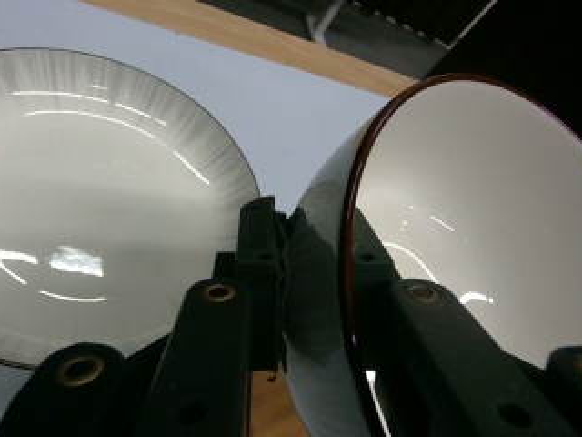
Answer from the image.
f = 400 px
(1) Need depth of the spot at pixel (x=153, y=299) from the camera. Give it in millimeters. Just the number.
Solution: 191
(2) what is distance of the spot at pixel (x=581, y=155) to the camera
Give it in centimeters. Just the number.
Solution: 15.7
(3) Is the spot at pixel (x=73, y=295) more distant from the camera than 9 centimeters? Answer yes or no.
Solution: yes
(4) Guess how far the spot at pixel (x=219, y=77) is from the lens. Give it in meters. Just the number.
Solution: 0.323
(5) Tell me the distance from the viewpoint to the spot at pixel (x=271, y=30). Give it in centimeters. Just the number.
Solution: 44.3
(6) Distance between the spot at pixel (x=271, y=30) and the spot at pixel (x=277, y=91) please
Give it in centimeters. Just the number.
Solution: 13.3
